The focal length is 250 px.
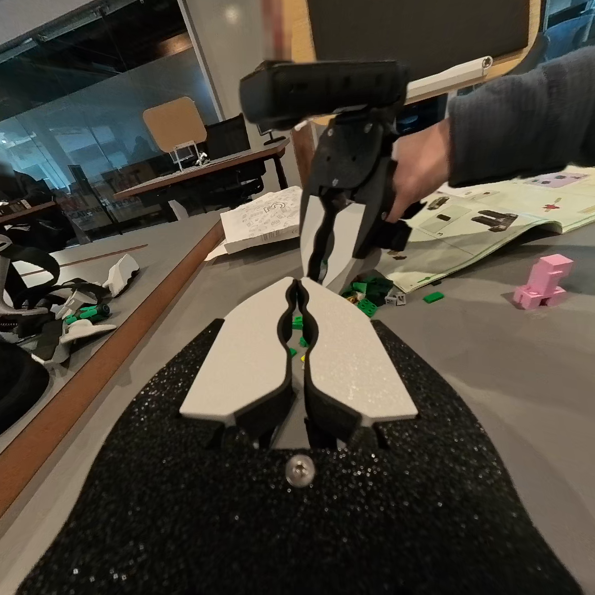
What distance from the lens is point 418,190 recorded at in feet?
0.677

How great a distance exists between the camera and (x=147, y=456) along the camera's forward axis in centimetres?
5.5

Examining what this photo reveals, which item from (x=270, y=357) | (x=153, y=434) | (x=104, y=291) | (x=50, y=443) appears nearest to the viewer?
(x=153, y=434)

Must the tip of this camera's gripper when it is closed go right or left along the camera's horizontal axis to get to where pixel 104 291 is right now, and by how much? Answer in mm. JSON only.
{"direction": "left", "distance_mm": 261}

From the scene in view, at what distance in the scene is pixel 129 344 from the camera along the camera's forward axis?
286 millimetres

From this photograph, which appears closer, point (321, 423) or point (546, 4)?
point (321, 423)

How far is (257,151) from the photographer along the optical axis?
61.72 inches

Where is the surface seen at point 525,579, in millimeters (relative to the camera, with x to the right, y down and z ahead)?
(35, 43, 38)

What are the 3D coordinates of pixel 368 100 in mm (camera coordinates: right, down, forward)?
(47, -132, 167)

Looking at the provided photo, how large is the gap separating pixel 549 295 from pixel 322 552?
0.249 m

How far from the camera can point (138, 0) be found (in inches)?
109.79

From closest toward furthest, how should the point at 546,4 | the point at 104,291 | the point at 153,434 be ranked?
the point at 153,434, the point at 104,291, the point at 546,4

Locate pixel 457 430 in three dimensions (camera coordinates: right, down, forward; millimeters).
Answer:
(39, 32, 61)

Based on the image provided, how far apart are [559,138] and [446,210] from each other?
6.06 inches

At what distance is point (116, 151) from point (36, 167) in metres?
1.386

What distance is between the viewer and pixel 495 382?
0.162 meters

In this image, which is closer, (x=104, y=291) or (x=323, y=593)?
(x=323, y=593)

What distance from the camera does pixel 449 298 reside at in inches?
9.15

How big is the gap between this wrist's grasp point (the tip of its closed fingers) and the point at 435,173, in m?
0.158

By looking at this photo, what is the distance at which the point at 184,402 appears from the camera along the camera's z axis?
6.6cm

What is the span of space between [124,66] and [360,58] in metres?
4.380

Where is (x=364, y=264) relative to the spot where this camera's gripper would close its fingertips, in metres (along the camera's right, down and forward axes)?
(0.062, -0.021, 0.086)

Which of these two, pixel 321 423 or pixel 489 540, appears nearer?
pixel 489 540

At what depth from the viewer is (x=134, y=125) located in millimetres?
3492

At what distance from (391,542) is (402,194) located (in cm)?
21.6

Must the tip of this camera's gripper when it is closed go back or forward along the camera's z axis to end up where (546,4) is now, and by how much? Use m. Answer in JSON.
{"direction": "forward", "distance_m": 2.989}

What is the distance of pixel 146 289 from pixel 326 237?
26.5 cm
